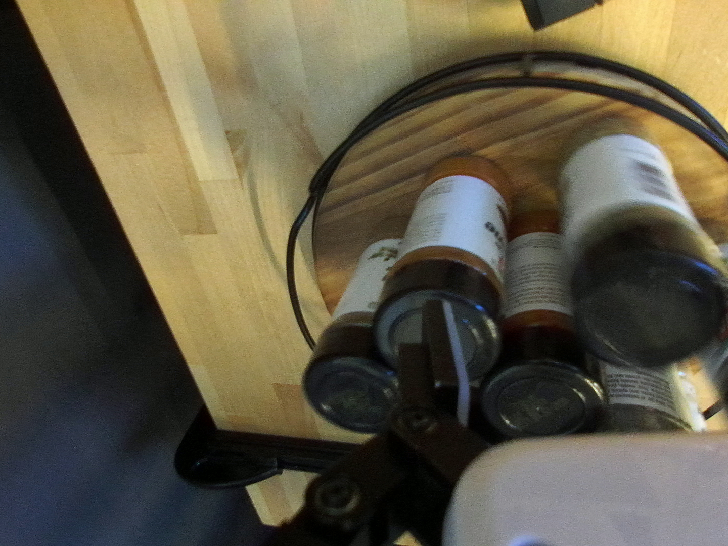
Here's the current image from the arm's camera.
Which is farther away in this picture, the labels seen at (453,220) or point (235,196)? Point (235,196)
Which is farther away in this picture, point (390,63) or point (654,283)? Point (390,63)
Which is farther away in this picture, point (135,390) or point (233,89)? Point (135,390)
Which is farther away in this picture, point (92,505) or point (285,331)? Point (92,505)
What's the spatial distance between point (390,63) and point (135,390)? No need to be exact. About 47 centimeters
